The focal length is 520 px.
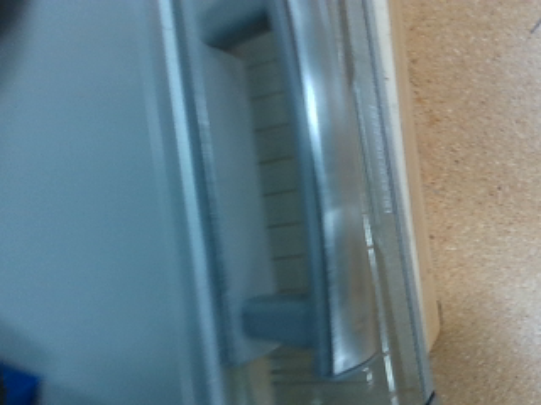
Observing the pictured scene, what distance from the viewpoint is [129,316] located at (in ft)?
0.598

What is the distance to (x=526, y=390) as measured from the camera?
1.171 ft

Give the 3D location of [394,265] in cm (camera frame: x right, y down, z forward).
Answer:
(6.9, 3.8, 30.8)

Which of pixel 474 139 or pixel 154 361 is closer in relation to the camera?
pixel 154 361

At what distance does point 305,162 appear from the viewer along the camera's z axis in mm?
146

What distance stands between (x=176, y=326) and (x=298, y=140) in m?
0.077

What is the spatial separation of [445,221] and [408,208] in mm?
65

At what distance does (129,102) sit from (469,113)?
0.265 meters

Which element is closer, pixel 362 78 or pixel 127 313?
pixel 127 313

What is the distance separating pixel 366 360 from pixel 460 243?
246 millimetres

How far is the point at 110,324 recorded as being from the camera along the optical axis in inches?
7.30

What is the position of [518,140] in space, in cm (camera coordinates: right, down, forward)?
(16.3, -4.1, 35.5)

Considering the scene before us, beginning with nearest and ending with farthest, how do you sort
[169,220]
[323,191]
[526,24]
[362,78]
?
[323,191] < [169,220] < [362,78] < [526,24]

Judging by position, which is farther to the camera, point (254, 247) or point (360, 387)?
point (360, 387)

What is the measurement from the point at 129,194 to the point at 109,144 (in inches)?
0.79

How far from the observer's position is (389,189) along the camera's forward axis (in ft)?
1.026

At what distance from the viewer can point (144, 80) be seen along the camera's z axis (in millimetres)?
179

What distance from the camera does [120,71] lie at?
7.19 inches

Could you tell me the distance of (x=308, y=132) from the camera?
146 mm

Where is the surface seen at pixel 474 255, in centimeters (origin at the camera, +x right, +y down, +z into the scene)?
(13.8, 3.8, 36.8)

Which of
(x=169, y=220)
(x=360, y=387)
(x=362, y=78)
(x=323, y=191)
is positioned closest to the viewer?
(x=323, y=191)

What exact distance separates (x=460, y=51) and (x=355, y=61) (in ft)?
0.344

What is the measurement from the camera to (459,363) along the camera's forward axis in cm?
37.4
